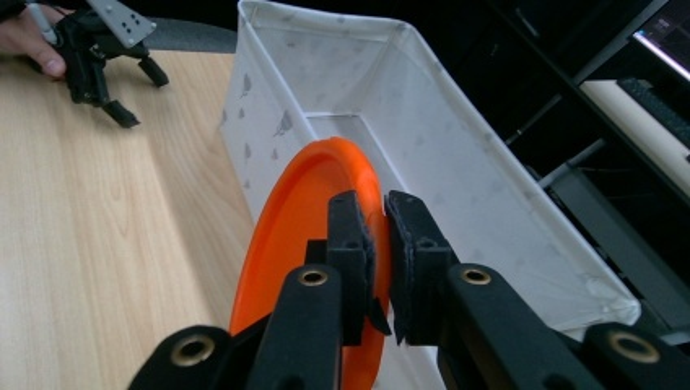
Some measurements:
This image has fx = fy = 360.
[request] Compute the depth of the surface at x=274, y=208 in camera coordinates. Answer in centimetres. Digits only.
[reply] 22.7
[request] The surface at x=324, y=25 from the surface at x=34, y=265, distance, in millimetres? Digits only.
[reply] 416
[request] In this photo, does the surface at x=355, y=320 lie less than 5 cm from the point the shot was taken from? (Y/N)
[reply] N
